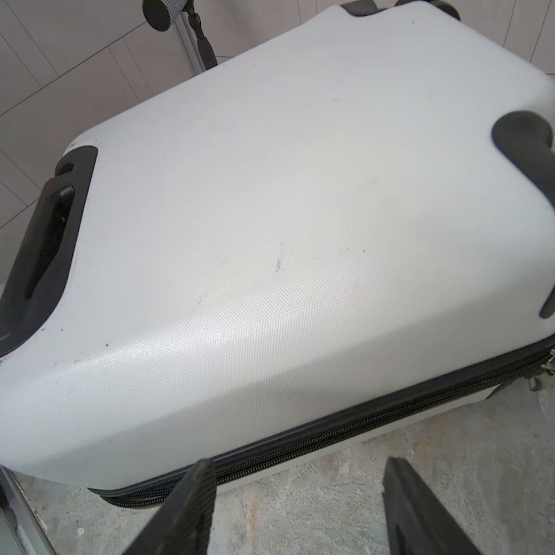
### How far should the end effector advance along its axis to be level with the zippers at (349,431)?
The zippers at (349,431) is 0.070 metres ahead.

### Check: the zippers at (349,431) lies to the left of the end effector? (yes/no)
no

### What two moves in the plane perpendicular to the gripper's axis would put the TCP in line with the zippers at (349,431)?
It's 0.029 metres right and 0.065 metres down in the gripper's frame.

